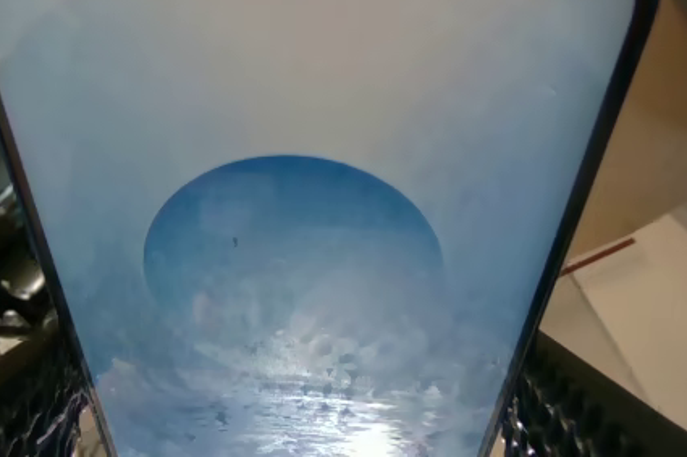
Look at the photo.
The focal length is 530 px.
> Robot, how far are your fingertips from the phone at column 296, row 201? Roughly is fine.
About 0.04 m straight-line.
